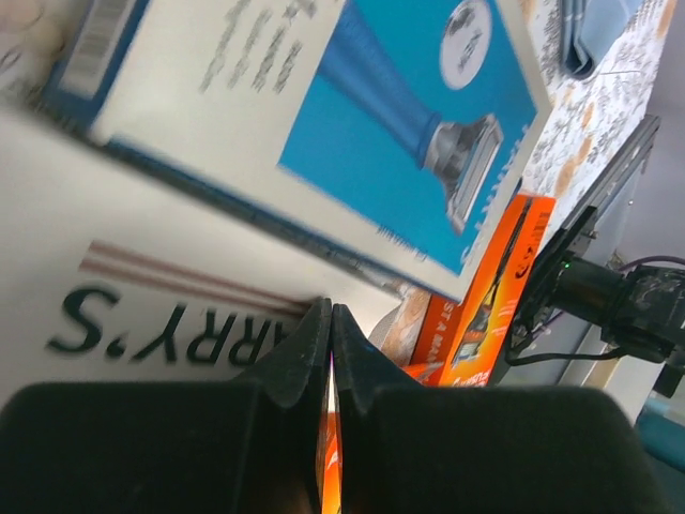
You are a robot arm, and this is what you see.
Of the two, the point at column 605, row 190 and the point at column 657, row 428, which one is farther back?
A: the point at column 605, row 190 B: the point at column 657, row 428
B: the point at column 657, row 428
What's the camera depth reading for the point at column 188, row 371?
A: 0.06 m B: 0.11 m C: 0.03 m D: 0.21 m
B: 0.11 m
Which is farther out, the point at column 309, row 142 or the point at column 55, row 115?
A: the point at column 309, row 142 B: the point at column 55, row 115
A: the point at column 309, row 142
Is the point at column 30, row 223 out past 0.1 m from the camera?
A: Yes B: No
B: No
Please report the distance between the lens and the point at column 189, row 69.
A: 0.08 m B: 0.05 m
A: 0.08 m
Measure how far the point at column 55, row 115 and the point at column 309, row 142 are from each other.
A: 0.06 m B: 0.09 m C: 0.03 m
A: 0.06 m
